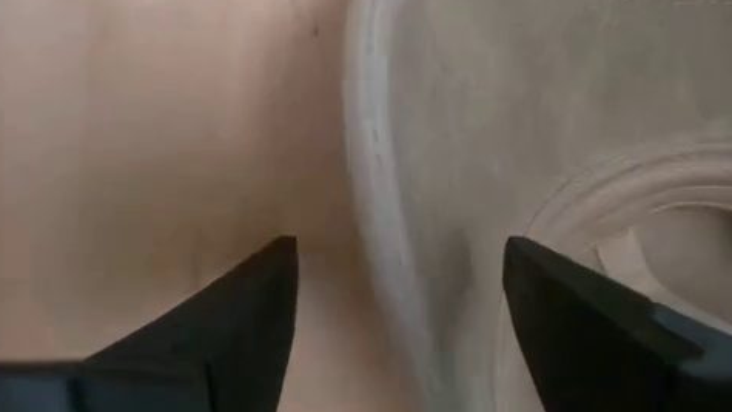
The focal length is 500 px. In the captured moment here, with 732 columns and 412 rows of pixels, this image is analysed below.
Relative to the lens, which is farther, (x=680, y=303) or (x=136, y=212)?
(x=680, y=303)

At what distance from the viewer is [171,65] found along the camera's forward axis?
3.74 inches

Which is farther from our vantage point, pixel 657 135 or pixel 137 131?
pixel 657 135

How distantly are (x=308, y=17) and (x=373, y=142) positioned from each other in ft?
0.132

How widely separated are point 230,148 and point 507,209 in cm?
6.9

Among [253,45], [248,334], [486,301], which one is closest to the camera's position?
[248,334]

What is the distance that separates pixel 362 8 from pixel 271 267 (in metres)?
0.049

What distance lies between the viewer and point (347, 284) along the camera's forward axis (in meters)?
0.124

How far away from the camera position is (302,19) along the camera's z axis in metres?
0.102

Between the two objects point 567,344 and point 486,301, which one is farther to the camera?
point 486,301

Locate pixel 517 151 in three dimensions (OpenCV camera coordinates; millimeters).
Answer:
(38, -14, 126)

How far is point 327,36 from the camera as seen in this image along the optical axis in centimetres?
10.5

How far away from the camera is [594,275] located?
0.088 m

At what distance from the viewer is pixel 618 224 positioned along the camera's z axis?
0.485 feet

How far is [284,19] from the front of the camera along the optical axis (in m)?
0.101

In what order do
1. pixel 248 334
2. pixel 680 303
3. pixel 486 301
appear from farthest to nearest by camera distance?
pixel 680 303
pixel 486 301
pixel 248 334

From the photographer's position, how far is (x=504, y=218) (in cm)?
12.6

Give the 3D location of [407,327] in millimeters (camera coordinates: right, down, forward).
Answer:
(6, 19, 80)

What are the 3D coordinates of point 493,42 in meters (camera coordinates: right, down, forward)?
(0.030, -0.038, 0.117)

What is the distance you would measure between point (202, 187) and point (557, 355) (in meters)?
0.074

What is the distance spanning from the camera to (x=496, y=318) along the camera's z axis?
12.4cm

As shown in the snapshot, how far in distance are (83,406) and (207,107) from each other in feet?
0.237

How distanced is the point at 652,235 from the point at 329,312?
10.3 cm
